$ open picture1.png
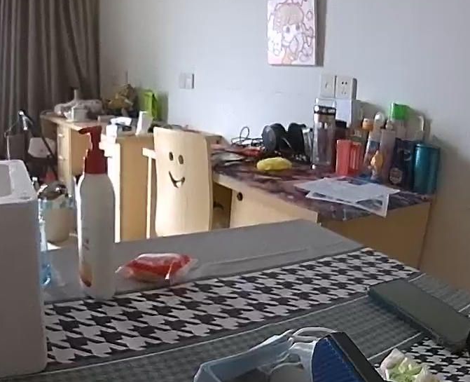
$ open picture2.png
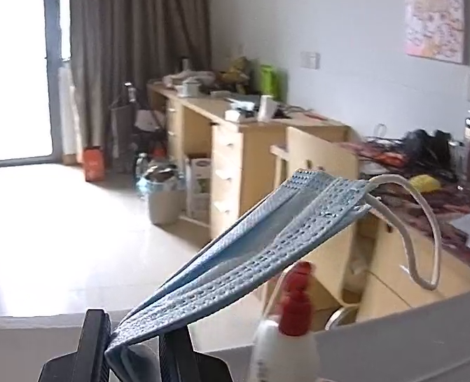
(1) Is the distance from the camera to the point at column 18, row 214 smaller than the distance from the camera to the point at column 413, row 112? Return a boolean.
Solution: False
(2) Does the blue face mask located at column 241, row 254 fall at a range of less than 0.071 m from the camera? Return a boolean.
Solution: False
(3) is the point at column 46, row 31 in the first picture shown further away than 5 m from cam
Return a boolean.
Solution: False
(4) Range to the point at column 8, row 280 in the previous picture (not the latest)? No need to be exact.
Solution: 0.3 m
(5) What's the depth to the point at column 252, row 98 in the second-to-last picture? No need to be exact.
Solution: 2.0 m
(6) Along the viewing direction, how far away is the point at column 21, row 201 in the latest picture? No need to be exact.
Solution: 2.8 m
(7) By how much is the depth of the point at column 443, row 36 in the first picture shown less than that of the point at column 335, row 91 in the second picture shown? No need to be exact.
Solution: 0.9 m
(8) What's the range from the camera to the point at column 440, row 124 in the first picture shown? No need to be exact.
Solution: 1.3 m
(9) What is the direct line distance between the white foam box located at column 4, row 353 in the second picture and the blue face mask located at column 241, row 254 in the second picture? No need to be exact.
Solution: 0.2 m
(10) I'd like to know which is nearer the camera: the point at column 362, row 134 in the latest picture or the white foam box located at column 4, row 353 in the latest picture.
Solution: The white foam box located at column 4, row 353 in the latest picture
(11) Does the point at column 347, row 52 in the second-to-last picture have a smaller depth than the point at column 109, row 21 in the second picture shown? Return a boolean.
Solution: True
